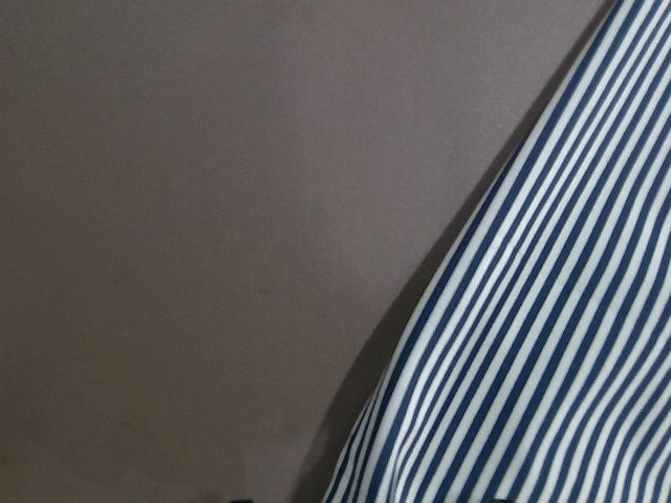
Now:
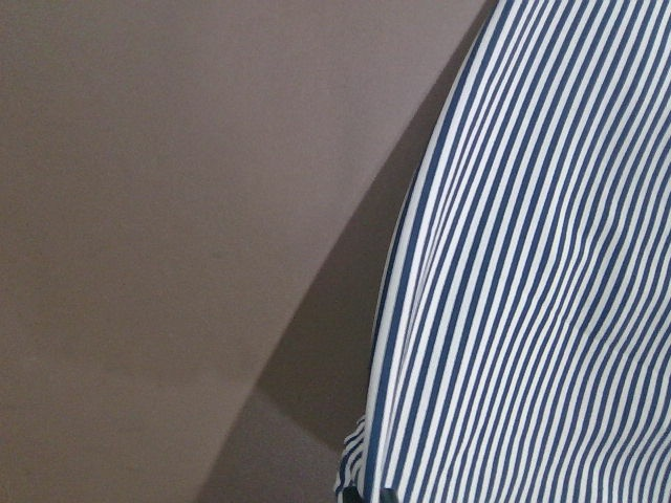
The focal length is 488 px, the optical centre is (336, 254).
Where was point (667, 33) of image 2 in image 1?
out of view
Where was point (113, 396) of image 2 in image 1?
[127, 456]
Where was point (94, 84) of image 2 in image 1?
[137, 79]
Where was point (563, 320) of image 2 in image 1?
out of view
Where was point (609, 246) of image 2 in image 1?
out of view
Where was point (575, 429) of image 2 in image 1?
out of view
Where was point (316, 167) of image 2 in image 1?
[391, 191]
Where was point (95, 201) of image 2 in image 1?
[127, 217]
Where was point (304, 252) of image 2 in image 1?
[370, 293]
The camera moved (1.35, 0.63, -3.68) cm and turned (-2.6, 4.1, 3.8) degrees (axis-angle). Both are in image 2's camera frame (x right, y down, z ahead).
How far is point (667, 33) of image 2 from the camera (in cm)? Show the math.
In image 1: out of view, so can't triangulate
Depth ≈ 22.8 cm
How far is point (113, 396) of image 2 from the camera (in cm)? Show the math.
In image 1: (127, 456)
Lens distortion: small
Corrected for the turn = (127, 456) rotated by (2.6, -4.1, -3.8) degrees = (102, 451)
Parallax in y = 451 - 396 = 55 px
Pixels from centre = 451 - 254 = 197 px
Depth = (focal length × move down - pixels from centre × move ahead) / parallax = (488 × 0.63 - 197 × (-3.68)) / 55 = (307.44 - (-724.96)) / 55 = 1032.4 / 55 = 18.8 cm
